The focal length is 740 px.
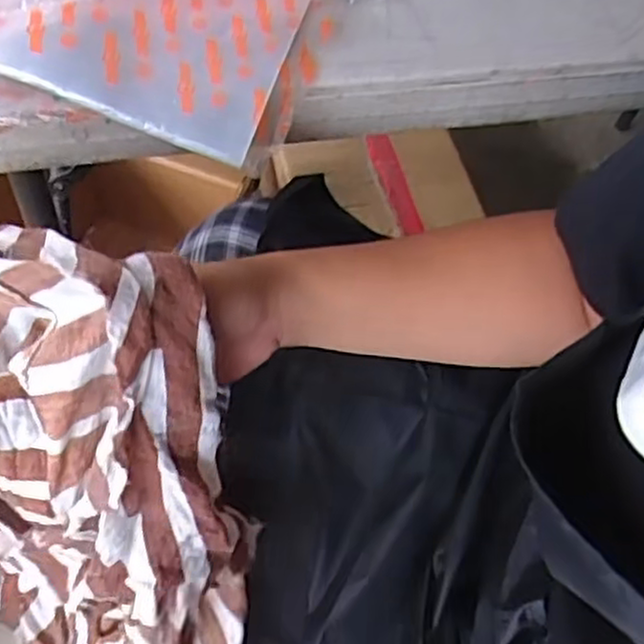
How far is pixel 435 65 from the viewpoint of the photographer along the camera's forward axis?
0.450 meters

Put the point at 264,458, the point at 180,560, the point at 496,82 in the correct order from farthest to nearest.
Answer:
the point at 264,458 > the point at 496,82 > the point at 180,560

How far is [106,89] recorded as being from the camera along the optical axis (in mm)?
389

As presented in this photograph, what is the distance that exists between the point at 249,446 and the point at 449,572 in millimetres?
150

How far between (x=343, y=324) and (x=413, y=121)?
15.6 cm

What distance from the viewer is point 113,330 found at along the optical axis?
0.284 meters

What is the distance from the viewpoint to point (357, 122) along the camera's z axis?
457mm

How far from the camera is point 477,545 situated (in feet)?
1.568

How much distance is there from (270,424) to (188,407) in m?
0.188

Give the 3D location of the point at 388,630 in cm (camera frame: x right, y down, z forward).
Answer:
(4.1, 18.9, 47.9)

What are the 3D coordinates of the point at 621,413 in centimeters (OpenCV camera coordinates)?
(11.3, 3.4, 29.0)

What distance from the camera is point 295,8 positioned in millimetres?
438

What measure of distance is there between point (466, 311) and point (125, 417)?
0.195 meters

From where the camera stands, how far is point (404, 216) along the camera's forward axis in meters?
0.994

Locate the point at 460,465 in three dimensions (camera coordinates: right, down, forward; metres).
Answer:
(0.086, 0.089, 0.478)

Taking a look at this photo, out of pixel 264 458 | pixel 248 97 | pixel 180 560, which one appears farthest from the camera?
pixel 264 458

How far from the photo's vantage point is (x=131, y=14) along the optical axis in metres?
0.409

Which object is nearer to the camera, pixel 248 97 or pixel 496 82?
pixel 248 97

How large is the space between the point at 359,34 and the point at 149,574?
1.079 ft

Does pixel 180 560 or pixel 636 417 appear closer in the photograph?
pixel 636 417

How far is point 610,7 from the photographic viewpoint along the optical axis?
0.498 meters

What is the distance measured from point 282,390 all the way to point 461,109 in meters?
0.219

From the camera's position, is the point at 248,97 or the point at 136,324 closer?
the point at 136,324
